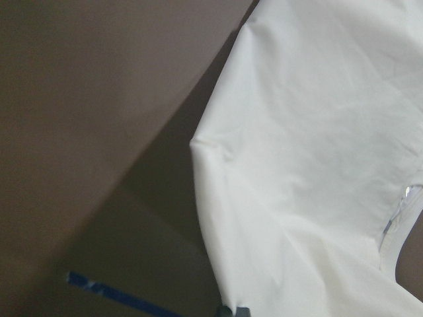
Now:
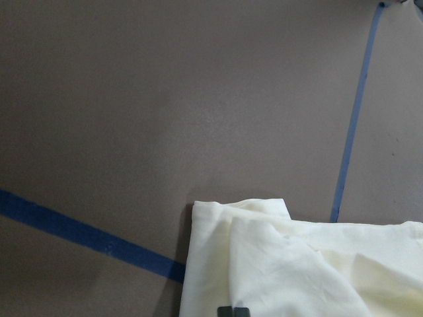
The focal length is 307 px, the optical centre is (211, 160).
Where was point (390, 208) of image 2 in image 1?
out of view
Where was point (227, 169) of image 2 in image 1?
out of view
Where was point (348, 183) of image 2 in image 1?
out of view
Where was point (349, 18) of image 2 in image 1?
out of view
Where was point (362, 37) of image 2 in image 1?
out of view
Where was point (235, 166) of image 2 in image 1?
out of view
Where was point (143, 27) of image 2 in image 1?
out of view
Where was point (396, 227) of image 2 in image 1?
out of view
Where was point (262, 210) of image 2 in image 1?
out of view
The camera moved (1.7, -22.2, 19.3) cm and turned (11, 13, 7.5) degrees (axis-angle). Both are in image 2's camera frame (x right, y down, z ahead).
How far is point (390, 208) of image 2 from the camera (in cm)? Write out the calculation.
Match in image 1: out of view, so can't triangulate
Depth ≈ 31.4 cm
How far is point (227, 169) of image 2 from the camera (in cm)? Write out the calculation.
Match in image 1: out of view, so can't triangulate
Depth ≈ 20.7 cm
